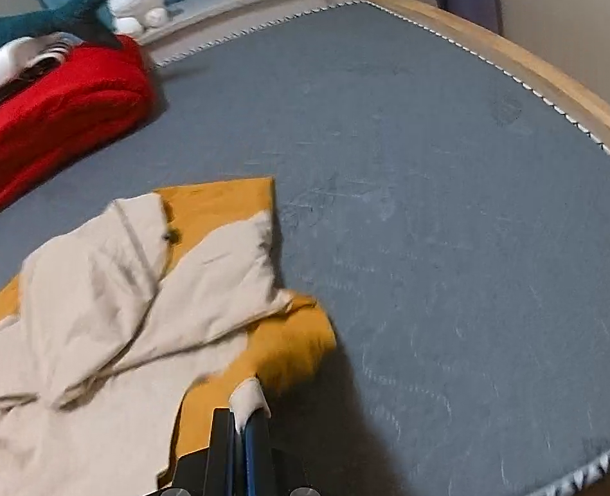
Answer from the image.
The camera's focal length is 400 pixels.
Need the closer of the point at (392,35) and the mattress at pixel (458,237) to the camera.
mattress at pixel (458,237)
The point at (256,76) vs the point at (531,171), which is nearer the lens?
point at (531,171)
Estimate the distance between the camera and the point at (210,161). I need it in inches. Roughly is fine. Digits only.
28
